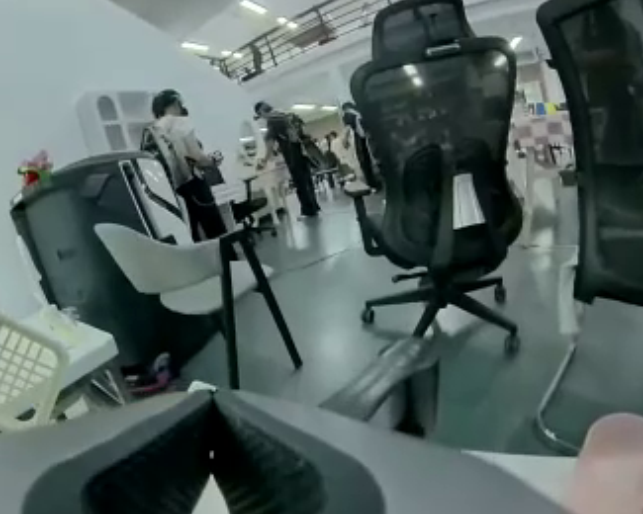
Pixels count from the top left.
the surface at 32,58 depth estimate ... 1.353 m
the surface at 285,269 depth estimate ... 2.328 m
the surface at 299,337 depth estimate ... 1.441 m
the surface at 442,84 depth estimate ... 0.810 m
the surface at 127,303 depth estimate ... 1.028 m
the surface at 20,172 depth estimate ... 0.746 m
